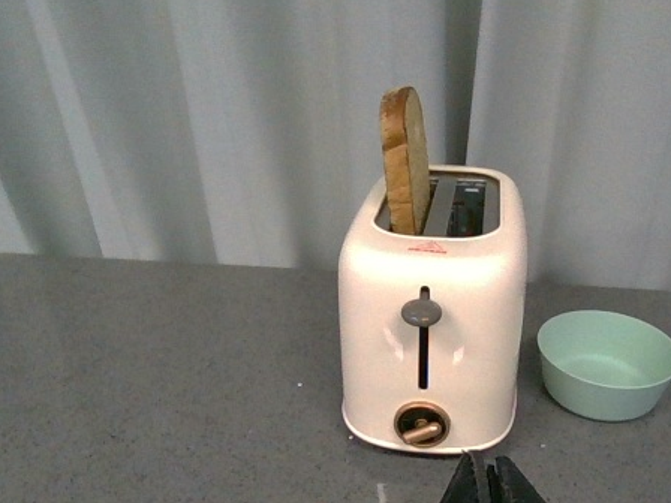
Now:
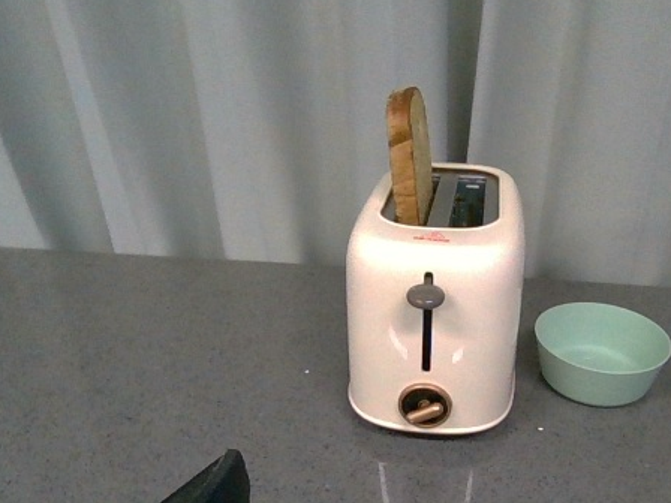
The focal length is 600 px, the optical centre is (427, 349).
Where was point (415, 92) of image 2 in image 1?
[410, 92]
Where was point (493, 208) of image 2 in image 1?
[493, 214]
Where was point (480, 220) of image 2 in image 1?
[479, 228]
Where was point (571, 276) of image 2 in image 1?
[575, 279]
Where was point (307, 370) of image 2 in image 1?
[300, 383]
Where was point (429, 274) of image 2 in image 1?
[425, 288]
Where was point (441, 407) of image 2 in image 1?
[438, 427]
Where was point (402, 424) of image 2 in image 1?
[398, 444]
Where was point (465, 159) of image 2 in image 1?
[464, 160]
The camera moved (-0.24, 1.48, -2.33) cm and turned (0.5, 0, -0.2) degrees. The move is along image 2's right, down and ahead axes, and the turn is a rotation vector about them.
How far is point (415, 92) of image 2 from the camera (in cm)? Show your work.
Match in image 1: (410, 92)
Lens distortion: small
Without the rotation = (410, 92) rotated by (-0.5, 0, 0.2) degrees = (411, 98)
Parallax in y = 98 - 92 = 6 px, too small to triangulate
Depth: about 45.0 cm
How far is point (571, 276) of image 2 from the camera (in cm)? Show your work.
Match in image 1: (575, 279)
Lens distortion: small
Without the rotation = (575, 279) rotated by (-0.5, 0, 0.2) degrees = (575, 285)
Parallax in y = 285 - 276 = 9 px, too small to triangulate
Depth: about 75.3 cm
